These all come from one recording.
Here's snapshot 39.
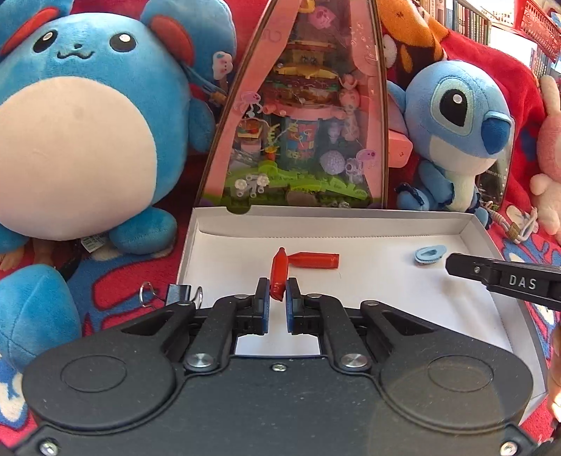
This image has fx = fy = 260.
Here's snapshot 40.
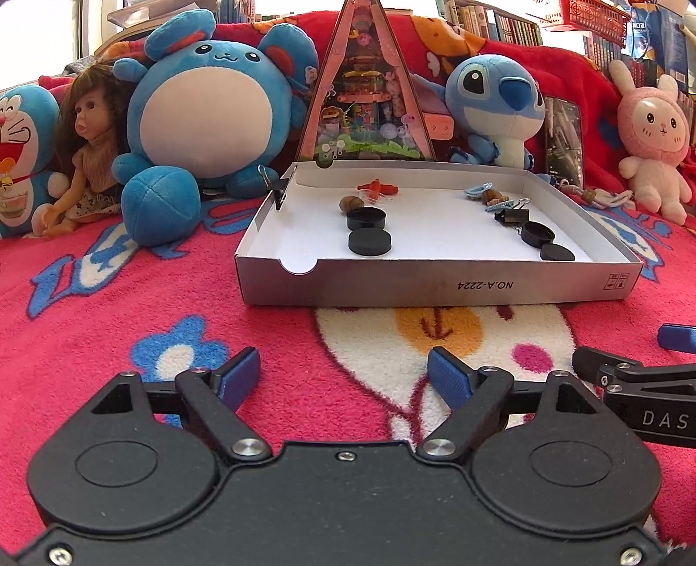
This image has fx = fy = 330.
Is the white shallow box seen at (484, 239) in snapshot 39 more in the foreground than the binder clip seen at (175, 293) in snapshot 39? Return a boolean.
false
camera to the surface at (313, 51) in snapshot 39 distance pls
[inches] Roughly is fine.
6
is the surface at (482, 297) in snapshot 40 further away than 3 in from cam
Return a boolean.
true
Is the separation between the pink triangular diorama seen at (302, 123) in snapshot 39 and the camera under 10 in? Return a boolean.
true
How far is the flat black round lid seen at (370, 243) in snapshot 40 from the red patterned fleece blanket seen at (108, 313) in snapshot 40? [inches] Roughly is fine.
8
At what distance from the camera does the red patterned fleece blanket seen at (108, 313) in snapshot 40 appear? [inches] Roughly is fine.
7
